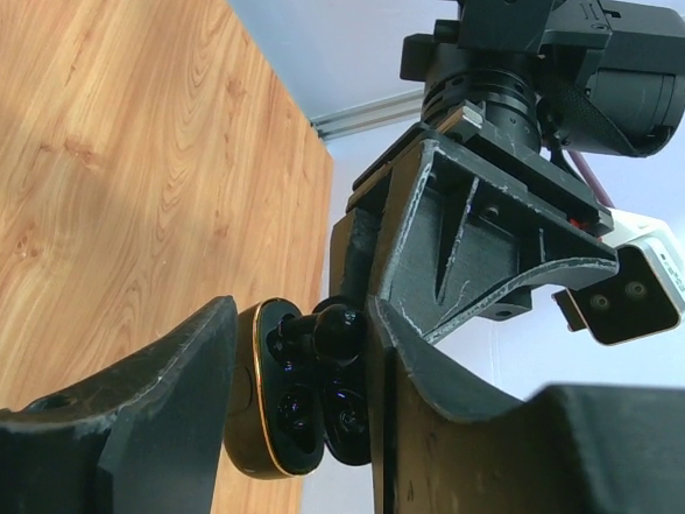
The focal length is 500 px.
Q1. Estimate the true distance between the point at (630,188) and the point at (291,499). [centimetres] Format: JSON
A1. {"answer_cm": 57.0}

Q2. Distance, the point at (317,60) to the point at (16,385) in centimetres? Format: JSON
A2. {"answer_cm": 62.5}

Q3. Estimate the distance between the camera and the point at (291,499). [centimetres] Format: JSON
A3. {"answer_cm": 59.1}

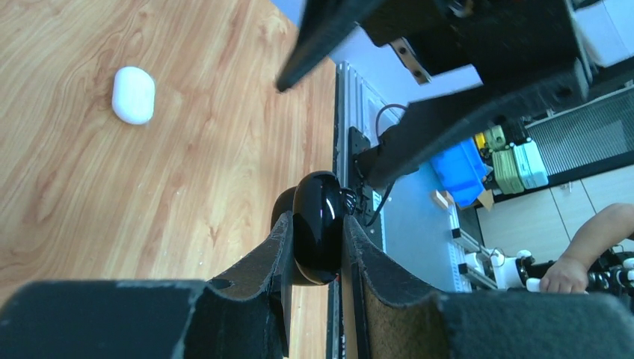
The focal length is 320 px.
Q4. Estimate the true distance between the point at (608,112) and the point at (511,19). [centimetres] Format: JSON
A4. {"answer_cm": 493.3}

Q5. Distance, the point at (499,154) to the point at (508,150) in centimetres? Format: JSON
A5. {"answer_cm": 9.9}

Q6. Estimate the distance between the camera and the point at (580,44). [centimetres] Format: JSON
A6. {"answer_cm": 15.7}

